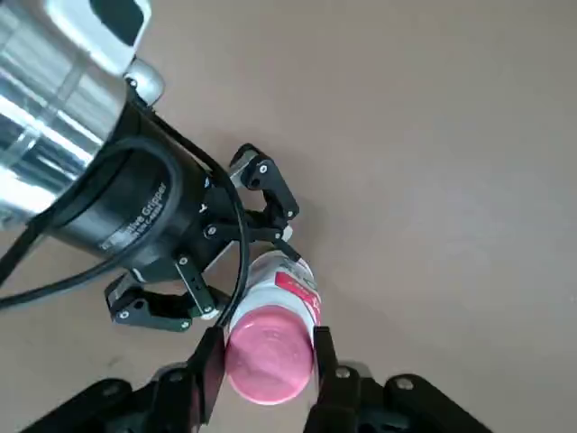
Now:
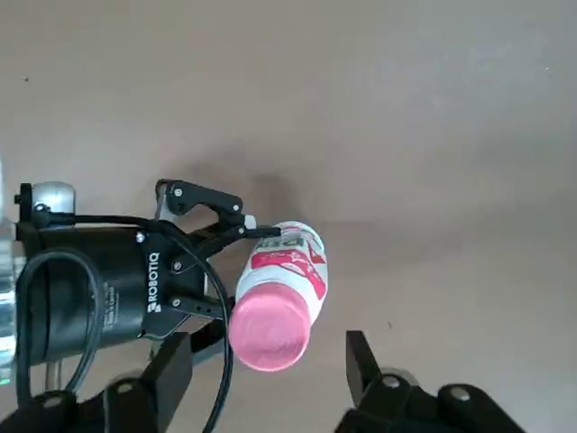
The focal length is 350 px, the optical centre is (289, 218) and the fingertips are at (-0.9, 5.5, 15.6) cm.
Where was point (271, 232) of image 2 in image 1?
[291, 255]
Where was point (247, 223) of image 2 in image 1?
[285, 232]
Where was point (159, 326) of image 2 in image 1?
[150, 271]
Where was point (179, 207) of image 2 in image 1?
[253, 181]
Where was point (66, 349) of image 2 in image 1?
[80, 239]
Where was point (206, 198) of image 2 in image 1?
[277, 189]
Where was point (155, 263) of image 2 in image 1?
[199, 215]
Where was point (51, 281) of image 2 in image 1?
[125, 169]
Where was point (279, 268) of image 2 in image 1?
[301, 303]
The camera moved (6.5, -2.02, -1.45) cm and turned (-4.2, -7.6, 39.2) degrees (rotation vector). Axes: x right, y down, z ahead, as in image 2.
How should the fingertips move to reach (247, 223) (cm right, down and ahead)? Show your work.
In image 1: (285, 232)
Lens distortion: small
With the camera's turn undone = (285, 232) rotated by (4.2, 7.6, -39.2) degrees = (329, 192)
Disparity in x = 329 - 247 = 82 px
Pixels from centre = 329 - 289 = 40 px
Depth = (focal length · move right - pixels from centre · move ahead) / disparity = (350 · 6.5 - 40 · (-1.45)) / 82 = (2275 - (-58)) / 82 = 2333 / 82 = 28.5 cm
Right of the camera = (x - centre x) · depth / focal length = (247 - 289) · 28.5 / 350 = -3.4 cm
Down from the camera = (y - centre y) · depth / focal length = (223 - 218) · 28.5 / 350 = 0.4 cm
From the fingertips = (right, down, depth) - fingertips = (-3.4, 0.4, 28.5) - (-0.9, 5.5, 15.6) = (-2.5, -5.1, 12.9) cm
Between the fingers? no
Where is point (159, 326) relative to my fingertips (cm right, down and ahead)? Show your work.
In image 1: (150, 271)
Lens distortion: small
With the camera's turn undone = (150, 271) rotated by (4.2, 7.6, -39.2) degrees = (252, 303)
Disparity in x = 252 - 159 = 93 px
Pixels from centre = 252 - 289 = -37 px
Depth = (focal length · move right - pixels from centre · move ahead) / disparity = (350 · 6.5 - (-37) · (-1.45)) / 93 = (2275 - 53.65) / 93 = 2221.35 / 93 = 23.9 cm
Right of the camera = (x - centre x) · depth / focal length = (159 - 289) · 23.9 / 350 = -8.9 cm
Down from the camera = (y - centre y) · depth / focal length = (326 - 218) · 23.9 / 350 = 7.4 cm
From the fingertips = (right, down, depth) - fingertips = (-8.9, 7.4, 23.9) - (-0.9, 5.5, 15.6) = (-8.0, 1.9, 8.3) cm
Between the fingers? no
